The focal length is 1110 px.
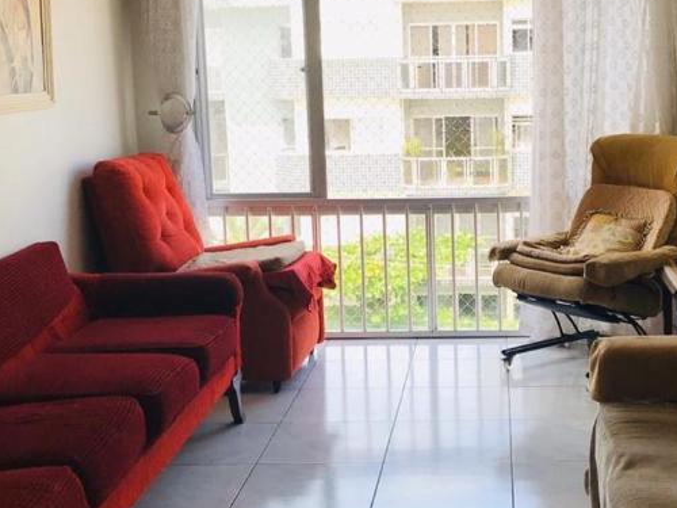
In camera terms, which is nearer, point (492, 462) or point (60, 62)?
point (492, 462)

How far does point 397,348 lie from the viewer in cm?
568

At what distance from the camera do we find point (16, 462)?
2.95 m

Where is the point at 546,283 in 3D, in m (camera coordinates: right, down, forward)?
(0.90, 0.13, 4.79)

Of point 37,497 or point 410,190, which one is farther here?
point 410,190

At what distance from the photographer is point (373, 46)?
5.72m

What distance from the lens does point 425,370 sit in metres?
5.23

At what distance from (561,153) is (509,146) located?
39 centimetres

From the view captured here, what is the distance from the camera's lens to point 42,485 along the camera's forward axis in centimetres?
277

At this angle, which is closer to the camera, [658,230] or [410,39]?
[658,230]

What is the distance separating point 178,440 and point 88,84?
6.66 feet

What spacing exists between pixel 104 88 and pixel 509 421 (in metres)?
2.52

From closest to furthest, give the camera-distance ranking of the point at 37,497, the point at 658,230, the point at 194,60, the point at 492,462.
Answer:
the point at 37,497 < the point at 492,462 < the point at 658,230 < the point at 194,60

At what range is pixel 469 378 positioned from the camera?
16.6ft

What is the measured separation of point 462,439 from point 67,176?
2073 millimetres

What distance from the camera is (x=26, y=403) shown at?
3491 millimetres

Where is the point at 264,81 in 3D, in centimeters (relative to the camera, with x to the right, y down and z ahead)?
(-37, -88, 578)

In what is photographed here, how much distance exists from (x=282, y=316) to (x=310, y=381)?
446 mm

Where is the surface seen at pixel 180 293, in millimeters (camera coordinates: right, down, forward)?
(-613, 154, 4473)

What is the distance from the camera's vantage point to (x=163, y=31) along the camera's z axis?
560 centimetres

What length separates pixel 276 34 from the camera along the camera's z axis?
18.8 feet

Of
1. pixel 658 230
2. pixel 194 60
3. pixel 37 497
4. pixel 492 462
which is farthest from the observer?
pixel 194 60

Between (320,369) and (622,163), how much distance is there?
1.73 m
